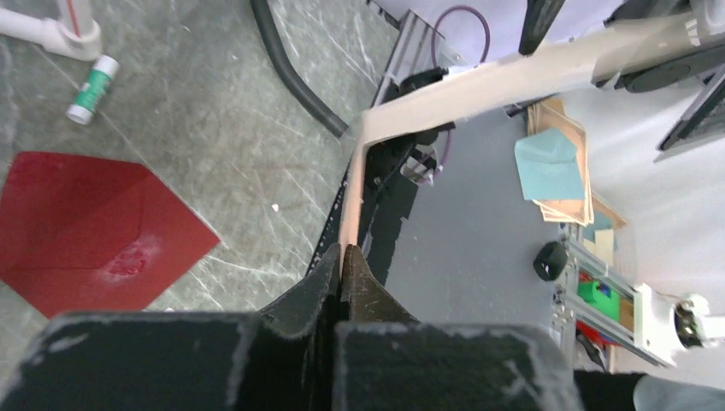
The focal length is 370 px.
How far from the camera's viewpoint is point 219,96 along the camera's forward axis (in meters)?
0.488

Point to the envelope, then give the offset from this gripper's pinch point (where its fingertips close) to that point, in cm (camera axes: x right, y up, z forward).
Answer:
[94,231], offset (-27.4, -0.7, 23.3)

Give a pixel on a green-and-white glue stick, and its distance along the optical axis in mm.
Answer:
[92, 88], 396 mm

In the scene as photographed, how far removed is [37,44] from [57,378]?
526mm

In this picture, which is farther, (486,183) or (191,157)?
(486,183)

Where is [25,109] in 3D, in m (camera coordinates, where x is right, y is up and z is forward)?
(-0.348, 0.102, 0.378)

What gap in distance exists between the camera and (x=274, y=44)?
0.523m

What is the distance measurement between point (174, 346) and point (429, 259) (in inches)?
23.09

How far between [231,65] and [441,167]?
14.82 inches

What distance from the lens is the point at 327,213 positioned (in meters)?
0.529

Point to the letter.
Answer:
(445, 94)

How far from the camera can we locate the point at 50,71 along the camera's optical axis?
39.6cm

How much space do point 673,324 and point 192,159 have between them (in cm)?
101.0

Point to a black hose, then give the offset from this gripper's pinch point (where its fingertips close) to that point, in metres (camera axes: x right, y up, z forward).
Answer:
(295, 77), offset (-0.089, 0.205, 0.381)

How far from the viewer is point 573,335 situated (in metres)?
0.750

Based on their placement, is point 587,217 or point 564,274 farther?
point 587,217

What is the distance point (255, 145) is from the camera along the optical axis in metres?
0.496

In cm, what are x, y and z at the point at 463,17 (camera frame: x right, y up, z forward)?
(19.8, 36.7, 70.8)

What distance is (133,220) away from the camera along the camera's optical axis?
0.403m

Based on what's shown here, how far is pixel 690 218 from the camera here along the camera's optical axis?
1.376 meters

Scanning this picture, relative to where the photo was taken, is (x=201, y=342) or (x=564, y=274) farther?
(x=564, y=274)
